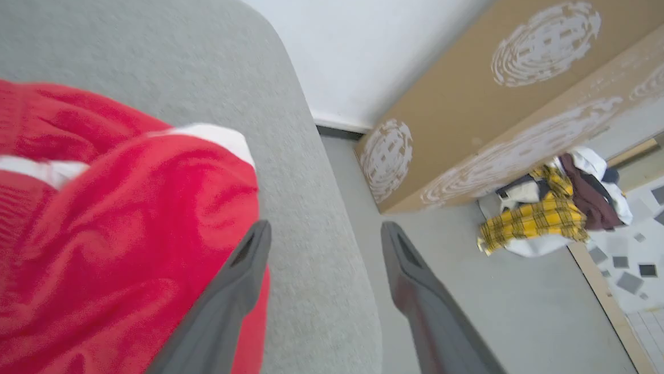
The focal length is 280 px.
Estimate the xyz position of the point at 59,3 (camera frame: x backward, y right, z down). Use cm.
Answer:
(-22.8, -23.7, -16.0)

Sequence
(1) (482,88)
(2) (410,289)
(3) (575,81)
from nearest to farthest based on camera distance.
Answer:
(2) (410,289) → (3) (575,81) → (1) (482,88)

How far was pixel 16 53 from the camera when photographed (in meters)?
0.182

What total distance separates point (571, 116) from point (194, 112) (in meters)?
0.853

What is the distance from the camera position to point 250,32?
1.288ft

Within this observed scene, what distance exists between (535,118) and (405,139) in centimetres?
31.9

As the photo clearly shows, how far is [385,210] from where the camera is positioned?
91.6cm

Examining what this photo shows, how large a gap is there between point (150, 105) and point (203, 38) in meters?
0.140

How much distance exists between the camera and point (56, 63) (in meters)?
0.195

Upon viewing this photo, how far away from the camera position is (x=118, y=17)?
0.258 meters

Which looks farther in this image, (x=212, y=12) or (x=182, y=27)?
(x=212, y=12)

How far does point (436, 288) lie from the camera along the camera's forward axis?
0.075 meters

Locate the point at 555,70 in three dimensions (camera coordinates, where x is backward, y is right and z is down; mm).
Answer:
(-563, 449, -234)

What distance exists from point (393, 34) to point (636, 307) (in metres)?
1.727

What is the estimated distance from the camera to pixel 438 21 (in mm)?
670

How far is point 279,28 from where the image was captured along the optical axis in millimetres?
551

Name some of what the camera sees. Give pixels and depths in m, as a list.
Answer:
- brown board (465, 91): 0.703 m

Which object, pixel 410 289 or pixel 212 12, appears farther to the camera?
pixel 212 12
